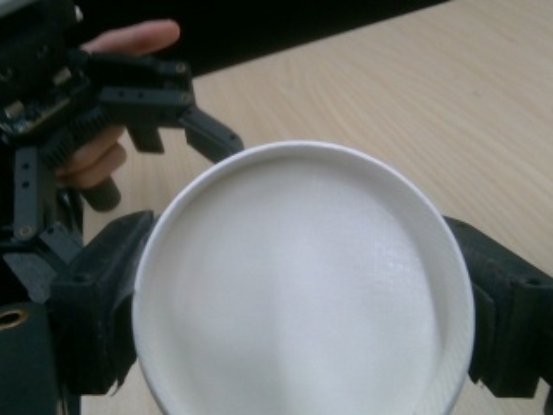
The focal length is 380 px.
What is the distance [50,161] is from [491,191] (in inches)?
11.84

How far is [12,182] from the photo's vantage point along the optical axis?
17.4 cm

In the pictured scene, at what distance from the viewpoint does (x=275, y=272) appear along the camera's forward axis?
8.0 centimetres

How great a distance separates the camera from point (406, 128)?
354 millimetres

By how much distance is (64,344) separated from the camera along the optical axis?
6.1cm

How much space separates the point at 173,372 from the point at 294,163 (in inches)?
1.96

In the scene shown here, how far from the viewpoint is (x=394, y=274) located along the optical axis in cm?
8.1

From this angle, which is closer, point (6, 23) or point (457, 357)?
point (457, 357)

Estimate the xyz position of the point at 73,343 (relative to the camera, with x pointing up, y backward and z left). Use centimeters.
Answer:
(-2.4, -6.3, 3.6)

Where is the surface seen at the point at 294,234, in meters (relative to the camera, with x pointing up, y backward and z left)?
(-0.006, -0.081, -0.004)

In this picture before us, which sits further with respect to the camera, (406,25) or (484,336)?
(406,25)

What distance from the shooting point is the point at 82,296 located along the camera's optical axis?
6.2 centimetres

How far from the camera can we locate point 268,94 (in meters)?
0.413

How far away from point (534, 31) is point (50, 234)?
0.513m

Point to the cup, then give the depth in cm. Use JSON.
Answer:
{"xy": [306, 286], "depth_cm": 8.0}

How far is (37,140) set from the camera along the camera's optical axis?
0.175 meters

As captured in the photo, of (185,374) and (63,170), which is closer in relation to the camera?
(185,374)

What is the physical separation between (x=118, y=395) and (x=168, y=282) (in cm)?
19.5
